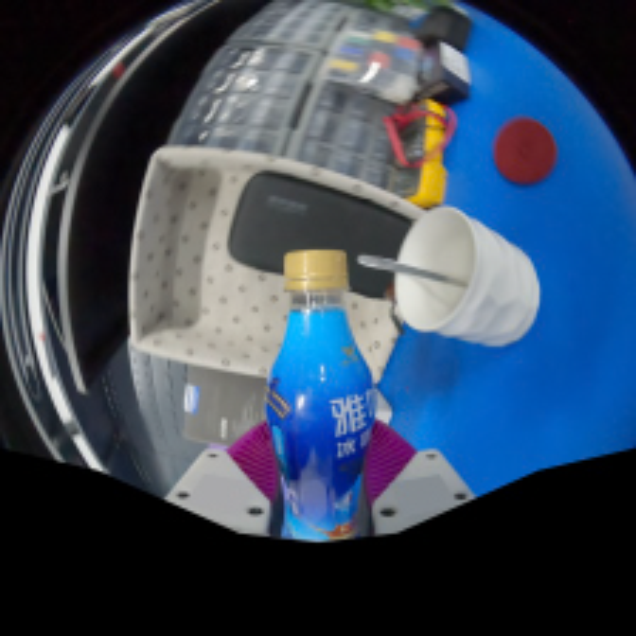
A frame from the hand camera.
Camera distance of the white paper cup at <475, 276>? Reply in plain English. Along the camera's viewing axis, the white paper cup at <475, 276> is 0.107 metres out.
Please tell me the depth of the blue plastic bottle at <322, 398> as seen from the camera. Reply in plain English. Looking through the camera, the blue plastic bottle at <322, 398> is about 0.092 metres away.
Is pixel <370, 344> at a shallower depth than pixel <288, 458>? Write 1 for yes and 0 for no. 0
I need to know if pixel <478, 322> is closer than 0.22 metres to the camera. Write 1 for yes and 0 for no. 1
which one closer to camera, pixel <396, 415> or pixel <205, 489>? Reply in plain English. The nearer to the camera, of pixel <396, 415> and pixel <205, 489>, is pixel <205, 489>.
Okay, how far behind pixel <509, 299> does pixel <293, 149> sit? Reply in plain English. The distance from the camera to pixel <293, 149> exceeds that to pixel <509, 299> by 0.178 metres.
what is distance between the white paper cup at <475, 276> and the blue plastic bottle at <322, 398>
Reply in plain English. The straight-line distance between the white paper cup at <475, 276> and the blue plastic bottle at <322, 398> is 0.095 metres.
